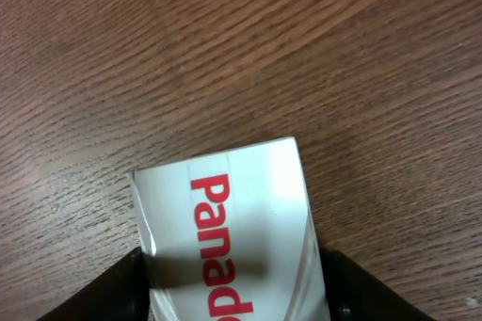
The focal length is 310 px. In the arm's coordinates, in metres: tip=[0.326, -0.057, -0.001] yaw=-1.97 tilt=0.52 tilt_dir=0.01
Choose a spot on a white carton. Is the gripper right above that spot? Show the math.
White carton: pixel (226, 225)
Going straight down, the gripper lands at: (243, 262)
Offset right in the image ≈ 0.001 m
Offset up in the image ≈ 0.016 m
Image right, in the arm's axes = (cos(yaw), sin(yaw)) = (cos(-1.97), sin(-1.97)) = (-0.389, -0.921)
Image up, in the arm's axes = (-sin(yaw), cos(yaw)) = (0.921, -0.389)
Move = offset right × image right + offset up × image up = 0.001 × (-0.389, -0.921) + 0.016 × (0.921, -0.389) = (0.014, -0.007) m
Target = tip + move = (0.326, -0.057) + (0.014, -0.007) = (0.340, -0.064) m
Length of the move = √(0.014² + (-0.007)²) = 0.016 m
Lined up (within 0.02 m)? 0.016 < 0.02, so yes
